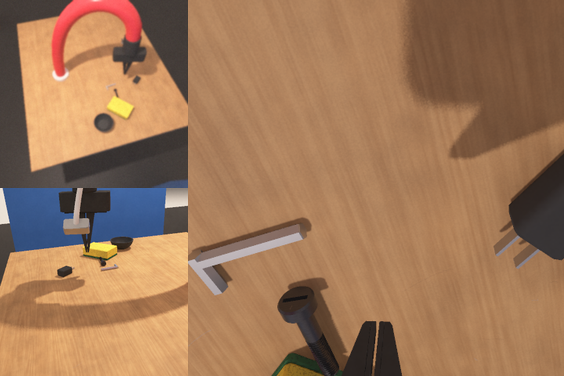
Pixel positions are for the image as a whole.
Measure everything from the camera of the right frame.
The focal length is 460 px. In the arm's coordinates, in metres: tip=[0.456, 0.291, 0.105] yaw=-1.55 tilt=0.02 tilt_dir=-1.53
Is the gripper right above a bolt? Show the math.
Bolt: pixel (301, 313)
Spot straight below the gripper: (387, 198)
Error right in the image ~ -0.040 m
Error up in the image ~ -0.056 m
Image right, in the arm's axes = (cos(yaw), sin(yaw)) = (cos(-1.55), sin(-1.55)) = (0.021, -1.000)
Image up, in the arm's axes = (-sin(yaw), cos(yaw)) = (1.000, 0.021)
Move = error right * image right + error up * image up = -0.040 * (0.021, -1.000) + (-0.056) * (1.000, 0.021) = (-0.057, 0.039) m
Goal = tip + move = (0.456, 0.291) + (-0.057, 0.039) = (0.399, 0.330) m
Length of the move = sqrt((-0.057)**2 + 0.039**2) = 0.069 m
Lined up (within 0.02 m)? 0.069 >= 0.02, so no
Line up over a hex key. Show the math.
Hex key: pixel (238, 250)
Spot straight below the gripper: (387, 198)
Error right in the image ~ -0.069 m
Error up in the image ~ -0.027 m
Image right, in the arm's axes = (cos(yaw), sin(yaw)) = (cos(-1.55), sin(-1.55)) = (0.021, -1.000)
Image up, in the arm's axes = (-sin(yaw), cos(yaw)) = (1.000, 0.021)
Move = error right * image right + error up * image up = -0.069 * (0.021, -1.000) + (-0.027) * (1.000, 0.021) = (-0.028, 0.068) m
Goal = tip + move = (0.456, 0.291) + (-0.028, 0.068) = (0.428, 0.359) m
Length of the move = sqrt((-0.028)**2 + 0.068**2) = 0.074 m
Lined up before the move (within 0.02 m)? 0.074 >= 0.02, so no
